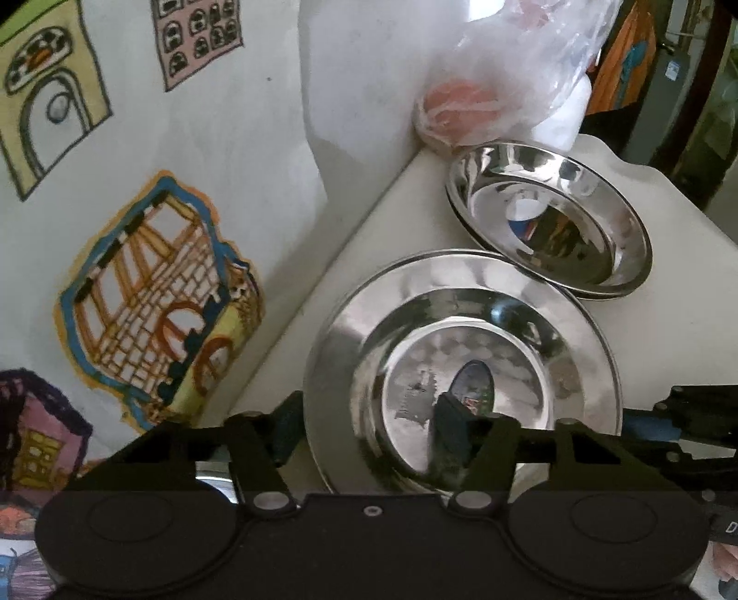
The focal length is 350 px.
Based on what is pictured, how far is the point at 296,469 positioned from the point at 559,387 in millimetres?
144

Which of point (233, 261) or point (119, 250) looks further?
point (233, 261)

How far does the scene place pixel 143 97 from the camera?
6.5 cm

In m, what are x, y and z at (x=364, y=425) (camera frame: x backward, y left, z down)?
(-0.161, 0.004, 0.051)

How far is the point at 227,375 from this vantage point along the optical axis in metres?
0.154

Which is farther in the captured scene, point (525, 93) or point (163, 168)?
point (525, 93)

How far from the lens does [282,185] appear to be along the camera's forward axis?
145mm

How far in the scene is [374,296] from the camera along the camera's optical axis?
7.08 inches

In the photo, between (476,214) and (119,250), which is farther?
(476,214)

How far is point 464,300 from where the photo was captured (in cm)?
18.6

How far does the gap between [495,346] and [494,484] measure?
0.128 meters

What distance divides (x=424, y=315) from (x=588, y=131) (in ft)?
2.931

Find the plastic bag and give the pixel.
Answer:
(508,69)

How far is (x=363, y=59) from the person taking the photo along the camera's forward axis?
0.517 feet

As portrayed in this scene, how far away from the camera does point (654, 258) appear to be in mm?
239

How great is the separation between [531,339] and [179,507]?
0.592ft

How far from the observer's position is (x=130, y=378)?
0.100m

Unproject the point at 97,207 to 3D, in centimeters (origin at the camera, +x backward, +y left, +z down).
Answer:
(-6.8, 7.5, -3.1)
